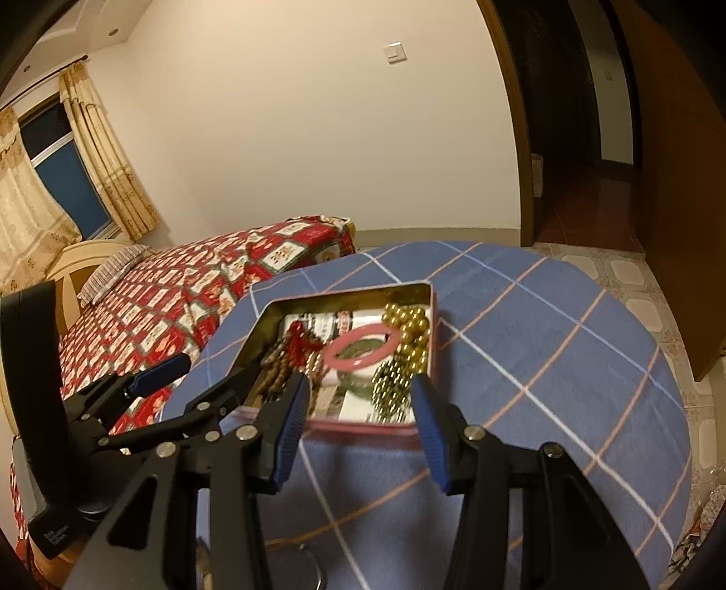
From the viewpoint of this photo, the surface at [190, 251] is 36 inches away.
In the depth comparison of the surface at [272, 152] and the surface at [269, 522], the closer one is the surface at [269, 522].
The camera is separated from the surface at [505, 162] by 40 inches.
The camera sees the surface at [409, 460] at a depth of 7 inches.
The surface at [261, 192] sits 67 inches from the camera.
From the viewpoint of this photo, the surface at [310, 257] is 22 inches away.
